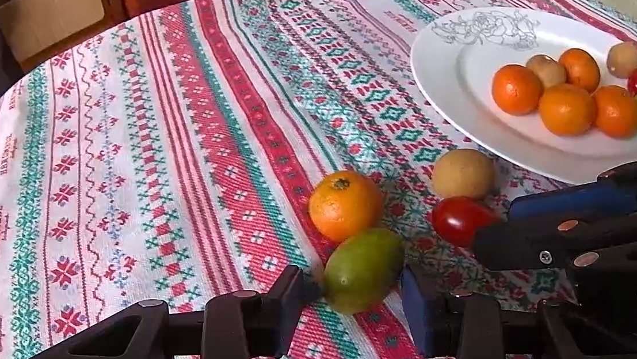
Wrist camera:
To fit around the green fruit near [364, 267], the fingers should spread 2.6 cm.
